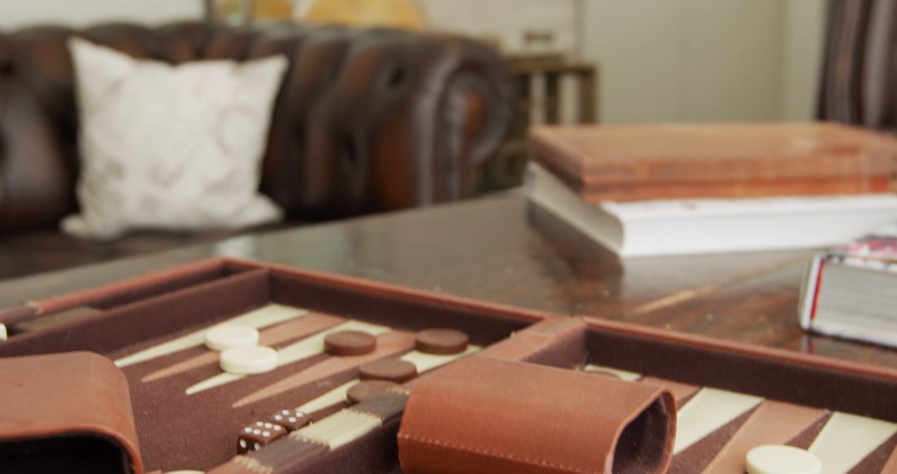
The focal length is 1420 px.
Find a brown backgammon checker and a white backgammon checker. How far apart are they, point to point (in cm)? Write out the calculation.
Brown backgammon checker: at (389, 370), depth ~ 68.7 cm
White backgammon checker: at (248, 360), depth ~ 71.1 cm
Gap across the image ~ 7.1 cm
Depth gap = 71.1 - 68.7 = 2.4 cm
Distance = sqrt(gap across the image**2 + depth gap**2) = sqrt(7.1**2 + 2.4**2) = 7.5 cm
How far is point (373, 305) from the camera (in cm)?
80.0
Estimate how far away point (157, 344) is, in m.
0.756
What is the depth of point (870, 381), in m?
0.646
